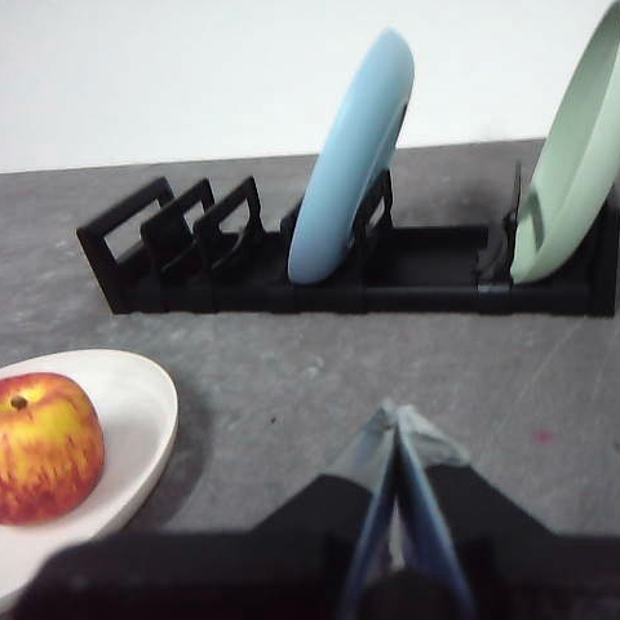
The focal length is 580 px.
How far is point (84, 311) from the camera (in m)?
0.502
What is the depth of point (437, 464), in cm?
10.1
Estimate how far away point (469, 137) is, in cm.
73.9
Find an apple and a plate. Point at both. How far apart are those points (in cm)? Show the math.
Apple: pixel (39, 452), depth ~ 27.8 cm
Plate: pixel (359, 145), depth ~ 35.2 cm
Gap across the image ~ 22.3 cm
Depth gap = 35.2 - 27.8 = 7.4 cm
Straight-line distance = sqrt(gap across the image**2 + depth gap**2) = sqrt(22.3**2 + 7.4**2) = 23.5 cm
